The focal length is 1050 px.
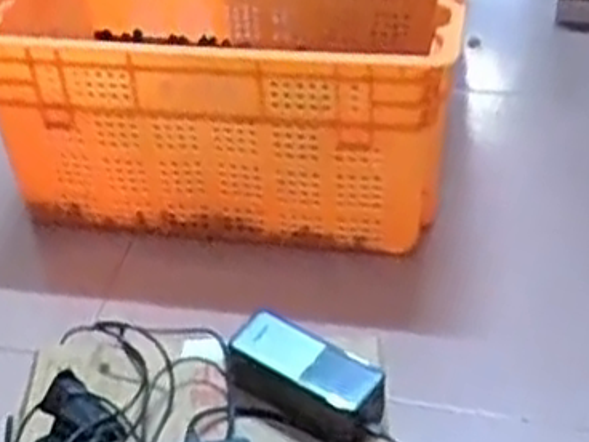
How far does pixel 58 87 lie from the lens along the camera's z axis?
1253mm

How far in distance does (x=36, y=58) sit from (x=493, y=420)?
665 millimetres

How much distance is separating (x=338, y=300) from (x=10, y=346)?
42.7 centimetres

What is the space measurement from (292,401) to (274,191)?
0.460 meters

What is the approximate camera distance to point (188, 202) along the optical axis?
133.6 cm

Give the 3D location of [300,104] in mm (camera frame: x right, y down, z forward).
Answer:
(6, -132, 1203)

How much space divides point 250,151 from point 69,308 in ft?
0.974

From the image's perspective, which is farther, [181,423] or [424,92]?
[424,92]

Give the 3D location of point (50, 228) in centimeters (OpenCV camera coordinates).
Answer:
(-33.2, 1.0, 141.7)

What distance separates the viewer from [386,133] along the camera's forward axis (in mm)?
1212

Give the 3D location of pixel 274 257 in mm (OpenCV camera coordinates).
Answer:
(-26, 47, 1366)

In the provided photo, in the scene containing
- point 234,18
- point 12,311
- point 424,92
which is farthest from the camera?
point 234,18

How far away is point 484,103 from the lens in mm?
1703

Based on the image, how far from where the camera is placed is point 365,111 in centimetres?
118.9

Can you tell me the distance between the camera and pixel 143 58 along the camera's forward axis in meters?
1.207

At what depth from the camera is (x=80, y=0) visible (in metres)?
1.656

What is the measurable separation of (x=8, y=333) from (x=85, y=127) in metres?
0.277

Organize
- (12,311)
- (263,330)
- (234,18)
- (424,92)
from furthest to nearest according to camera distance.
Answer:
(234,18)
(12,311)
(424,92)
(263,330)

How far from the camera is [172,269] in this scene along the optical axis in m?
1.413

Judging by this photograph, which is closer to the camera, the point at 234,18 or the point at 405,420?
the point at 405,420

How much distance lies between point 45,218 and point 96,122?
19.8 cm

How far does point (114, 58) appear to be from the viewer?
1.216 meters
